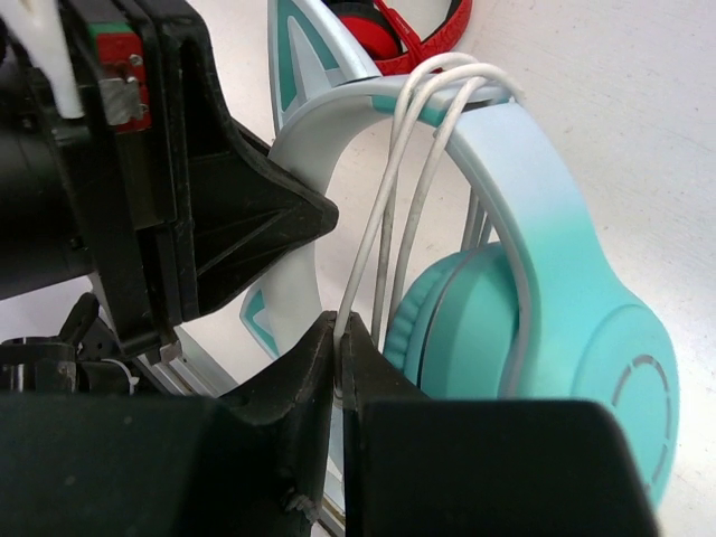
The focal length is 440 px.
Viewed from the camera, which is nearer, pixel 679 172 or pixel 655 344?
pixel 655 344

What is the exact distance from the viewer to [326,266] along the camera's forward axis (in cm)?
40.5

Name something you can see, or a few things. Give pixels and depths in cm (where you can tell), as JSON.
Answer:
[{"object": "teal cup", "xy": [561, 336], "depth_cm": 9.3}, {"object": "thin white cord", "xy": [387, 214]}]

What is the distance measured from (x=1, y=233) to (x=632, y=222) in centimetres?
37.8

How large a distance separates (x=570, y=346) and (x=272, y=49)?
0.412 ft

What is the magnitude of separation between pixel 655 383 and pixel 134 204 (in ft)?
0.43

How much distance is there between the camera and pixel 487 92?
0.10 meters

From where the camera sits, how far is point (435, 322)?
10.6 cm

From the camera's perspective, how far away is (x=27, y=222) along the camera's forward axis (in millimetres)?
98

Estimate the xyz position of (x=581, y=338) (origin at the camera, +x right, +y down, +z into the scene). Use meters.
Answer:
(0.048, 0.014, 0.094)

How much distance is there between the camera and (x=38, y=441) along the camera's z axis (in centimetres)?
3.2

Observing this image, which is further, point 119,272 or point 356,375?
point 119,272

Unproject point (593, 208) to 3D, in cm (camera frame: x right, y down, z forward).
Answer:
(18.7, -5.3, 34.6)

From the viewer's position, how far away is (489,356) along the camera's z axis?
0.10 meters

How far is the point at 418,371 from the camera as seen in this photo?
0.11m

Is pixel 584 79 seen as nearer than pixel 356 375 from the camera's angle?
No

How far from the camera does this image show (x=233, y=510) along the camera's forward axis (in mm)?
34

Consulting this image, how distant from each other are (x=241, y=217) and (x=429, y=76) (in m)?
0.08
